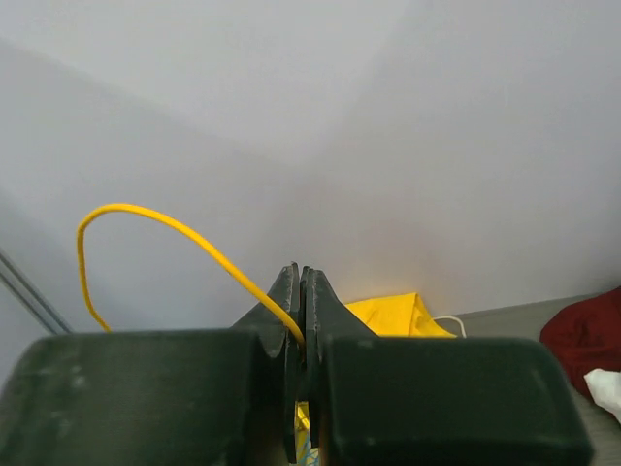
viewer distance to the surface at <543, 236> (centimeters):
66.1
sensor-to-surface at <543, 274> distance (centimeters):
70.8
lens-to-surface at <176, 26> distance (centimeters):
51.5
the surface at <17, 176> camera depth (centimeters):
65.1
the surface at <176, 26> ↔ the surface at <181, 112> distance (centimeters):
11.7
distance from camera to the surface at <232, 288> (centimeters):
76.8
